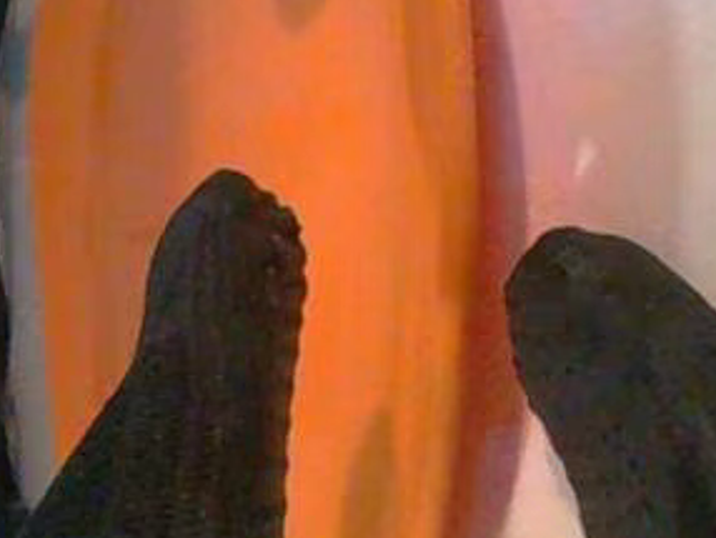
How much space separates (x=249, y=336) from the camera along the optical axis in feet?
0.266

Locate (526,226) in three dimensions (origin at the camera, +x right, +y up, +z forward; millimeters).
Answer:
(20, 5, 117)

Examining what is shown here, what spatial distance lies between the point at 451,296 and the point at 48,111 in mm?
214

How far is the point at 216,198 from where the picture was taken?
0.098 meters

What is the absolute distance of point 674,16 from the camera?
99mm

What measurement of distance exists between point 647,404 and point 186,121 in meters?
0.162

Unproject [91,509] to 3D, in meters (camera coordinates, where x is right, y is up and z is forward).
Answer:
(-0.017, -0.015, 0.064)

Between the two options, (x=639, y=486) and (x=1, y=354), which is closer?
(x=639, y=486)

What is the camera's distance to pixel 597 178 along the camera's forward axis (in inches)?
4.25

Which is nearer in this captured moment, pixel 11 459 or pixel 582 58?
pixel 582 58

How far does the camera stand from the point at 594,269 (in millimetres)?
93

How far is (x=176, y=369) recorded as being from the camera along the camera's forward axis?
73 mm

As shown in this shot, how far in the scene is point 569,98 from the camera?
11.2 centimetres

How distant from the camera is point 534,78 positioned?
117 millimetres

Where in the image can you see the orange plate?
(254,66)

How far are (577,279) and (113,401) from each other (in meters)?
0.044

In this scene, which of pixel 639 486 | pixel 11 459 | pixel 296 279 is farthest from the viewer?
pixel 11 459
